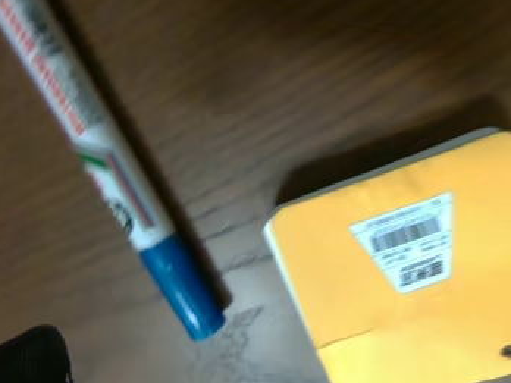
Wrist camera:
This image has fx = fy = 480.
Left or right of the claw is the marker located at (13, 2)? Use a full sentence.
To line up with the marker located at (13, 2), the gripper must shift left.

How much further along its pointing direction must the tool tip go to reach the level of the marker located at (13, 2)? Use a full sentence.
Only counting the approach direction, the marker located at (13, 2) is forward of the fingertip plane by 7.7 centimeters.

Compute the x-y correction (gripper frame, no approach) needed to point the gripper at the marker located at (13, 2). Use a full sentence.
Aligning the claw with the marker located at (13, 2) in gripper coordinates takes 8.3 centimeters to the left and 6.3 centimeters up.

